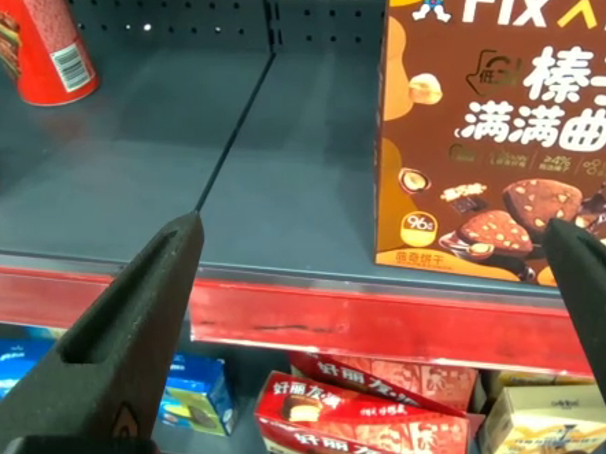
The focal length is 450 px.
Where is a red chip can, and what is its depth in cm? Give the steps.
Location: (25, 22)
Endpoints: (0, 58), (72, 22)
Size in pixels = √((72 - 0)² + (58 - 22)²) = 80 px
Physical size ≈ 6.6 cm
Distance = focal length × physical size / size in pixels = 450 × 6.6 / 80 = 37.1 cm
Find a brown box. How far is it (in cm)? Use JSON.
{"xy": [568, 103], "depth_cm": 17.0}
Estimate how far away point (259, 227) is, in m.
0.289
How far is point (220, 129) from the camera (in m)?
0.366
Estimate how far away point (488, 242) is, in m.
0.233
